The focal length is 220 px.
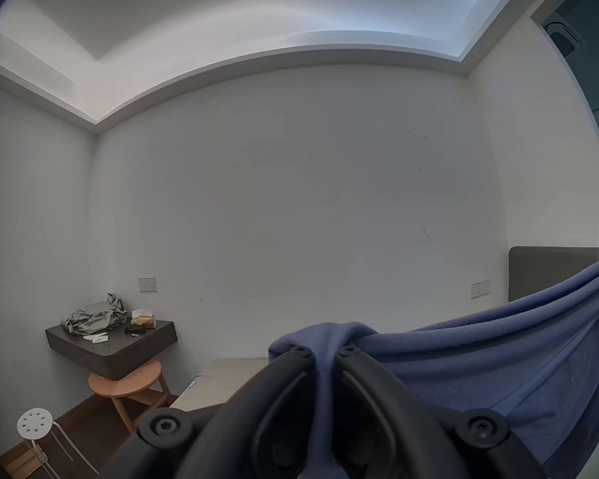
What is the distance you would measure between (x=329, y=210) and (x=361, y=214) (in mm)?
176

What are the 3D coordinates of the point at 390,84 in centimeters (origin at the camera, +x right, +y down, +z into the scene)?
(57.8, -104.5, 116.7)

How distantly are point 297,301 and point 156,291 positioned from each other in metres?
0.962

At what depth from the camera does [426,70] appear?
3.757 feet

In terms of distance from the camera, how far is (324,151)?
1190mm

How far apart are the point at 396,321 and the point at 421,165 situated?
0.934 m

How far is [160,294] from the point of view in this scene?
128.2cm

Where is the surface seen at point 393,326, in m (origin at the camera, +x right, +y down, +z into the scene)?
(0.530, 0.505, 1.136)

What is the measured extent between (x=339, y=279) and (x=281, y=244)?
0.365m

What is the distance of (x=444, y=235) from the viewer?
1120 mm

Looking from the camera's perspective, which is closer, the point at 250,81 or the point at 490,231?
the point at 490,231

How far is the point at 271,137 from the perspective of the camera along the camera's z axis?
3.998 ft

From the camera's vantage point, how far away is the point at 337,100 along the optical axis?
1191 mm

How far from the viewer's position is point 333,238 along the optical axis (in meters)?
1.176

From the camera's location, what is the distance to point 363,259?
116.0 cm

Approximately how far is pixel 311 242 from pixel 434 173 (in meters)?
0.847

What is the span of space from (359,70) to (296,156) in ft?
2.602

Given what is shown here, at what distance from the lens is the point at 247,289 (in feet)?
3.992

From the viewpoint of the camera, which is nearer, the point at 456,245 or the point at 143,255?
the point at 456,245

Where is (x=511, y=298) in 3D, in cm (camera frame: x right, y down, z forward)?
(139.6, 40.0, 98.2)
